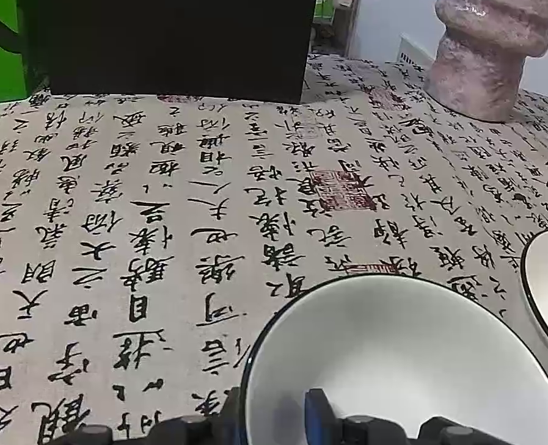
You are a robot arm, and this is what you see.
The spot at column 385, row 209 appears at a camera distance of 31.8 centimeters.
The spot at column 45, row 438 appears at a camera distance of 16.3 centimeters.
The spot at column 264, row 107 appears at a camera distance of 41.8 centimeters.
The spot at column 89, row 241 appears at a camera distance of 26.2 centimeters.
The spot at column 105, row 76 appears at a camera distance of 42.0 centimeters.
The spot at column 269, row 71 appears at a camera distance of 42.0 centimeters.
